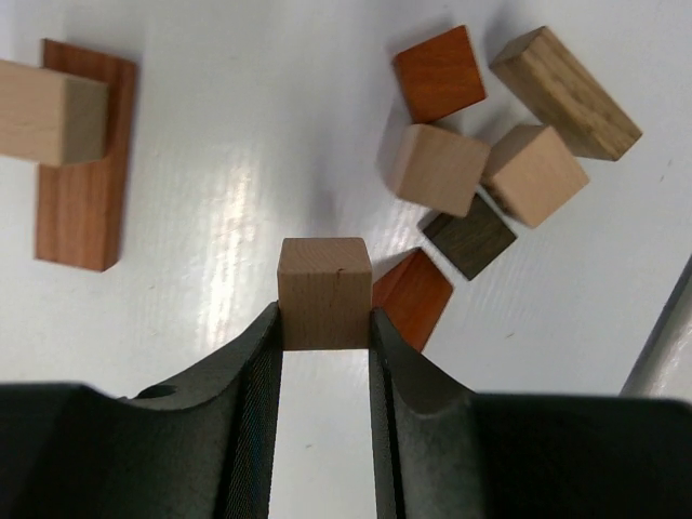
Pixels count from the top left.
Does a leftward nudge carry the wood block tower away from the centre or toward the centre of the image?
away from the centre
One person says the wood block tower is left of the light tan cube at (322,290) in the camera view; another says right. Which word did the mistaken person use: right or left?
right
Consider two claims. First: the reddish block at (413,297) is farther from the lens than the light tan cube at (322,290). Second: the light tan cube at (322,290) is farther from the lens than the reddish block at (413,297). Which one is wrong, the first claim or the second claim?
the second claim
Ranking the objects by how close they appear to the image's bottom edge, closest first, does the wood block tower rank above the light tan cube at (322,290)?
no
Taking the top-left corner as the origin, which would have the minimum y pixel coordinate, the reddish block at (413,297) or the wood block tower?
the wood block tower
